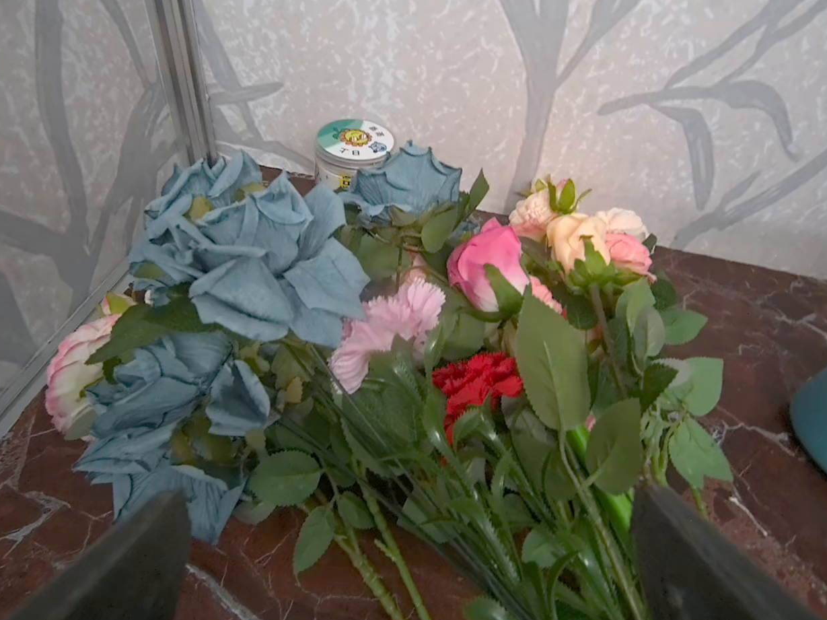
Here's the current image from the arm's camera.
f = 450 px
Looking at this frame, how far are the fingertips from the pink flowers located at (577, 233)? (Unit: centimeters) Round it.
29
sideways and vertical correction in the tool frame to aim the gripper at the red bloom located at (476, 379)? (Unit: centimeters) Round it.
right: 4; down: 8
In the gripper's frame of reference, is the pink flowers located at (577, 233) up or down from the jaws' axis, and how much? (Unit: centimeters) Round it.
down: 5
